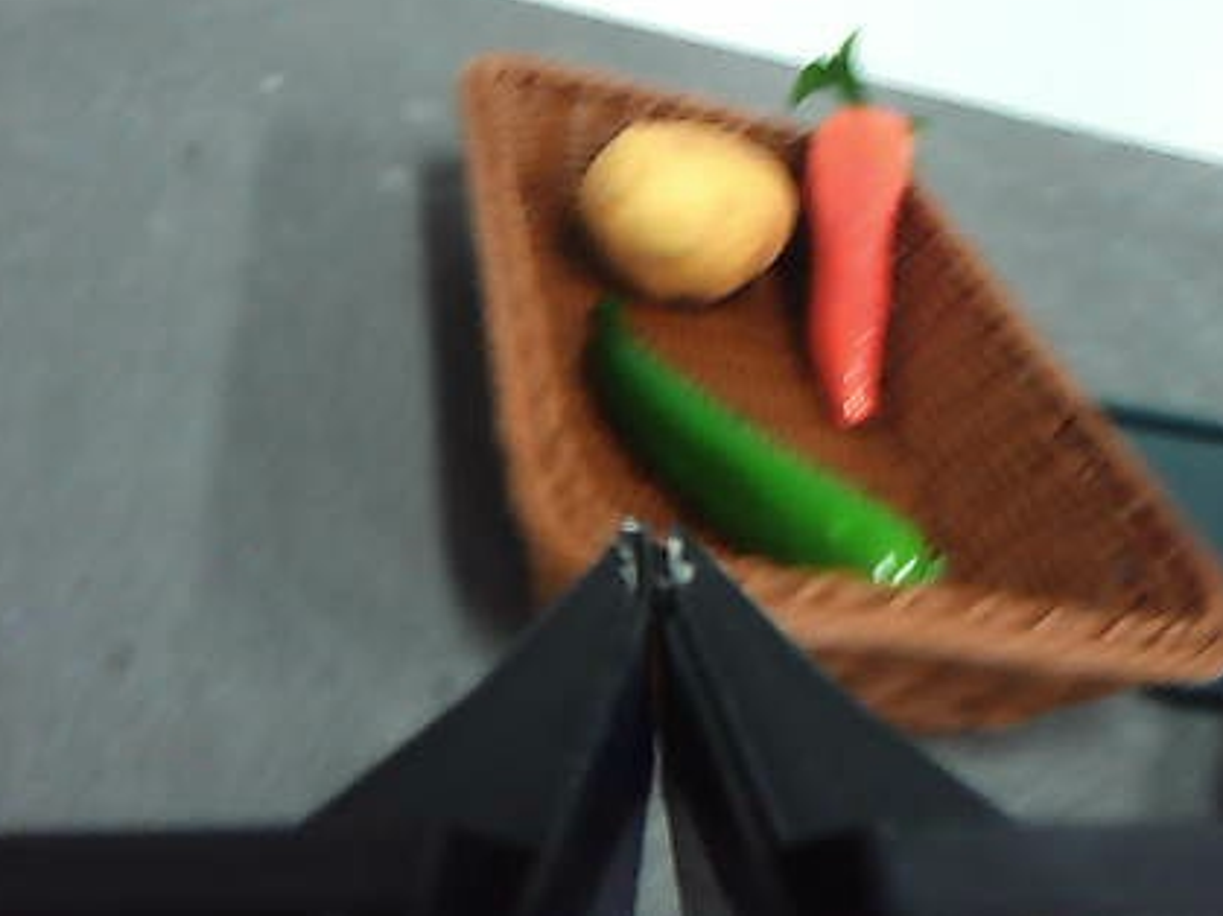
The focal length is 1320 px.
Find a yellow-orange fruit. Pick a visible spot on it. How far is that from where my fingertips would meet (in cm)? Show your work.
Where the fingertips would meet: at (666, 623), depth ≈ 12.3 cm
Yellow-orange fruit: at (693, 205), depth ≈ 45.3 cm
Ahead = object depth - fingertip depth = 45.3 - 12.3 = 33.0 cm
Right of the fingertips ≈ 1.2 cm
Down from the fingertips ≈ -6.4 cm
Distance = sqrt(ahead^2 + right^2 + down^2) = sqrt(33.0^2 + 1.2^2 + (-6.4)^2) = 33.6 cm
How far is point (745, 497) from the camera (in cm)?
36.6
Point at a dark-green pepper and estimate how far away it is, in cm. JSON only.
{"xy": [751, 471], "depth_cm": 36.7}
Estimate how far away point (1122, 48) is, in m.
0.891
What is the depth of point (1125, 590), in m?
0.363
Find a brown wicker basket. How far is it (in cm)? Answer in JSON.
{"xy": [1072, 532], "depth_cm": 38.6}
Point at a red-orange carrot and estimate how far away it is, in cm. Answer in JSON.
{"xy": [856, 252], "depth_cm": 48.5}
